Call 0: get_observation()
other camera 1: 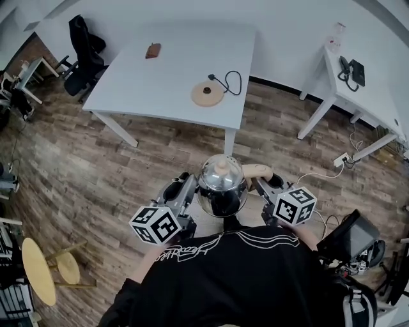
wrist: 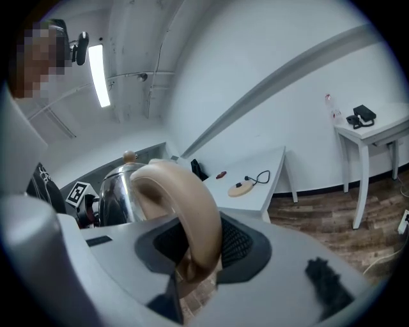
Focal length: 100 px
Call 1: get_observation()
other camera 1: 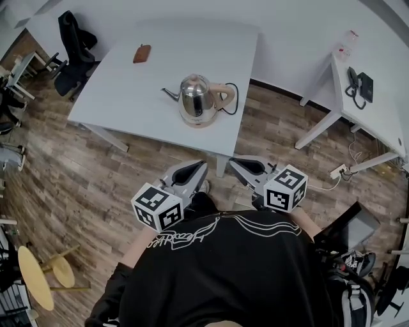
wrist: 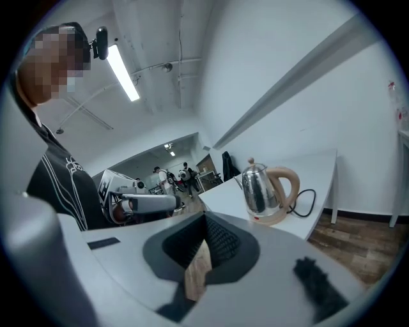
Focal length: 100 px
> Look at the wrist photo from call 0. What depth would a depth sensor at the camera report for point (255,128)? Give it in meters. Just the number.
1.11
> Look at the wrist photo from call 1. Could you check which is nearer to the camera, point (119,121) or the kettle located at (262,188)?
kettle located at (262,188)
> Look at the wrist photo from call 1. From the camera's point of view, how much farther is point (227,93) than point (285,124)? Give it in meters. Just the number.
0.43
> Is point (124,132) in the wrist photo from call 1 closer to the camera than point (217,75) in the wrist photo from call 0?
no
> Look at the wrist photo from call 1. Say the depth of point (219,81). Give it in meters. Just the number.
1.26
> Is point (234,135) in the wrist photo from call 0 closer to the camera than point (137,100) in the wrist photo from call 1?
yes
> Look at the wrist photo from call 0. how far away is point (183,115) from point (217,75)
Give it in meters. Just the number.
1.09
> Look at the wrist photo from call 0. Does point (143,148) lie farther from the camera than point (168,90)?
yes
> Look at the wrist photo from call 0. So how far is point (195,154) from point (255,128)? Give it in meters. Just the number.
1.56
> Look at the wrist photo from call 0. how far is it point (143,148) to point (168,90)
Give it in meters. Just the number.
1.63
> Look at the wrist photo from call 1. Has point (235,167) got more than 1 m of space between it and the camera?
yes
